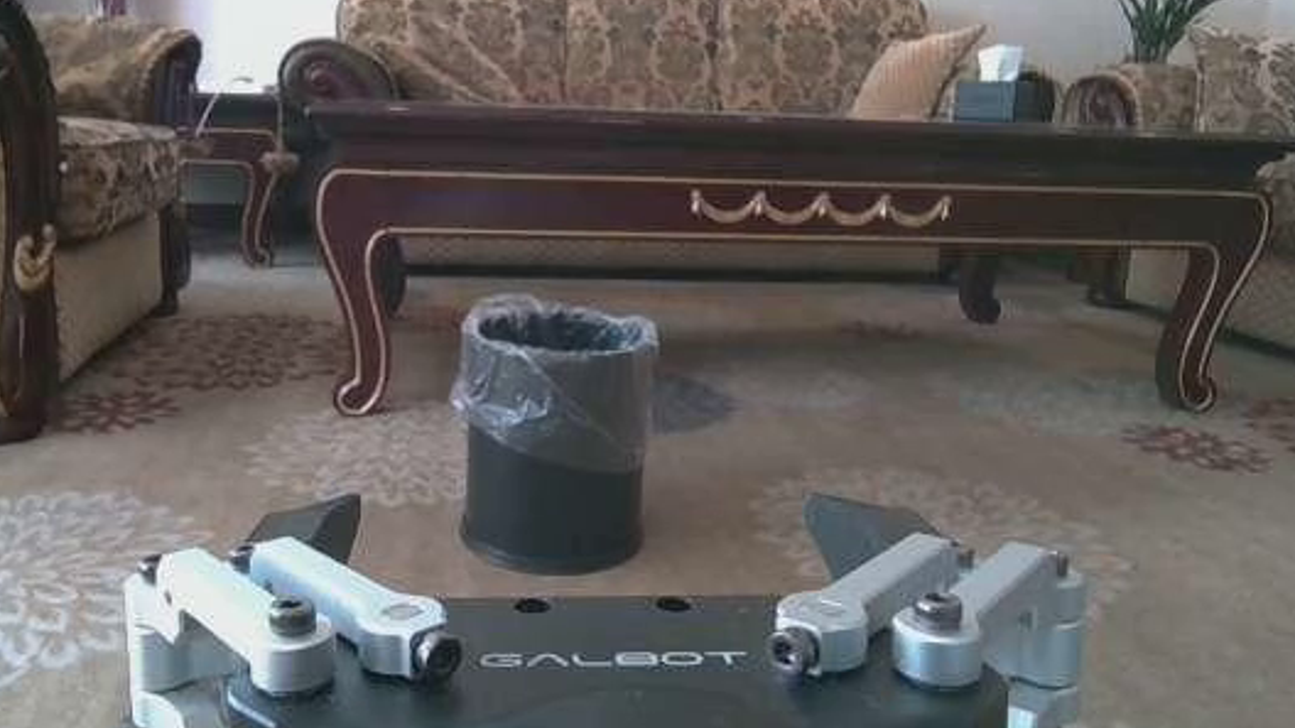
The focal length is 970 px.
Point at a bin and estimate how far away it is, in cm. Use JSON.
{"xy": [557, 430], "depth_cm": 107.0}
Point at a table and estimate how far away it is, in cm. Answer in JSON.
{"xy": [798, 160], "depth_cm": 160.5}
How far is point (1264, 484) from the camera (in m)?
1.44
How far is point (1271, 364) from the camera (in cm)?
214.5
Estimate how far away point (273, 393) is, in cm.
173.0
